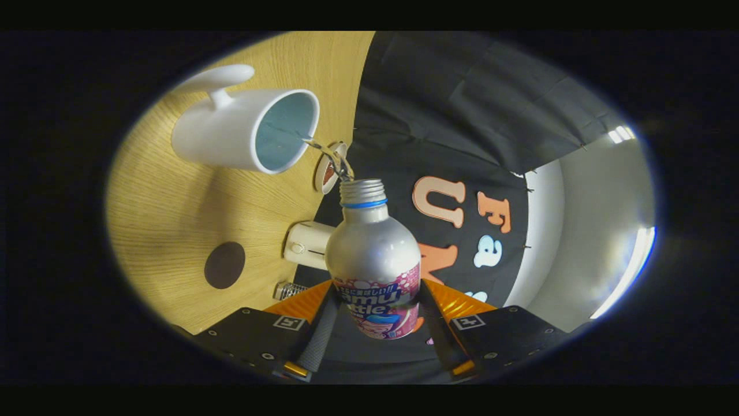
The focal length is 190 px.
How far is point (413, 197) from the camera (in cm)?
89.7
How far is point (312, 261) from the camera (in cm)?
49.0
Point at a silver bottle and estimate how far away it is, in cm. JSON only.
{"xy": [373, 253], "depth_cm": 10.5}
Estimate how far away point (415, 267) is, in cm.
11.8
